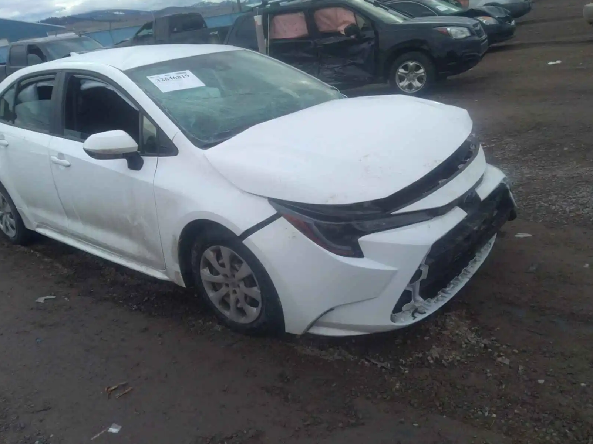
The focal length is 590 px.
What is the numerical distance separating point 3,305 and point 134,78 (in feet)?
6.85

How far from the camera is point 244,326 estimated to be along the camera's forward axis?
3.55m

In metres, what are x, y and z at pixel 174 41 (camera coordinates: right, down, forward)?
(-3.13, -4.63, 15.20)

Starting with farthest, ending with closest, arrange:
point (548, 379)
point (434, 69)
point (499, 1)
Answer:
point (499, 1), point (434, 69), point (548, 379)

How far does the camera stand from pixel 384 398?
9.84 feet

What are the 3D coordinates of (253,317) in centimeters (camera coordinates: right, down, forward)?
(-25, 56, 347)

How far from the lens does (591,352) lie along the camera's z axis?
10.1 ft

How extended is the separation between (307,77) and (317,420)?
2957mm

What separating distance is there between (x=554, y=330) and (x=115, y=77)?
10.4 feet

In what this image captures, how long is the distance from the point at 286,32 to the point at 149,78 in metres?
7.16

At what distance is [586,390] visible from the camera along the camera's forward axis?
2.83m

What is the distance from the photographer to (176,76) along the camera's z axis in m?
4.10

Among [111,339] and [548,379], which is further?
[111,339]

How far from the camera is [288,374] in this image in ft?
10.8

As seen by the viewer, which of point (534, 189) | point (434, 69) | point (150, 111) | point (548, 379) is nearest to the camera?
point (548, 379)

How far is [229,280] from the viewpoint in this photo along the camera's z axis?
3.51 meters

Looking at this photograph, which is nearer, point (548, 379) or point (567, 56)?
point (548, 379)

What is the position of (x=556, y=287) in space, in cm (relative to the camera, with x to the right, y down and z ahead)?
(165, 41, 374)

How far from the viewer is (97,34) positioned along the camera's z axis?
854 inches

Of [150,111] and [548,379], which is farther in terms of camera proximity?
[150,111]

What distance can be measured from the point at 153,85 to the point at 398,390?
248 cm

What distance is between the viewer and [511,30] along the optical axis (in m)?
14.2

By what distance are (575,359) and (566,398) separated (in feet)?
1.04
